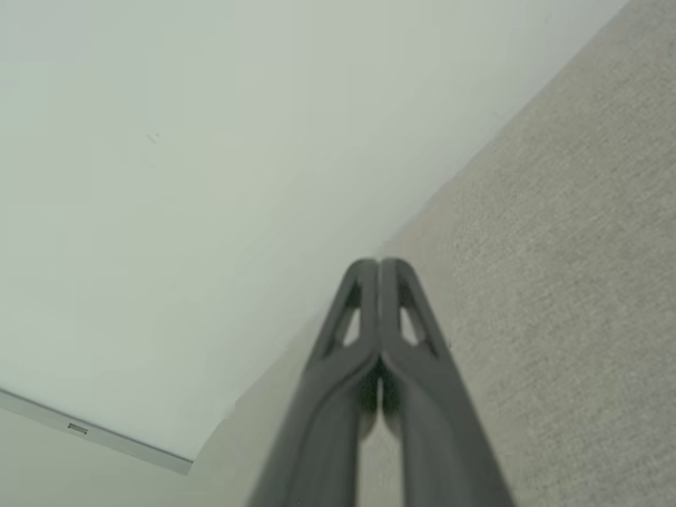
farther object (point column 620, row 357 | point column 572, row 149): Point column 572, row 149
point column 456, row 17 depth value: 55.2 cm
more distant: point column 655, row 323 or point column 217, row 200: Point column 217, row 200
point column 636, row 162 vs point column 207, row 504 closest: Point column 636, row 162
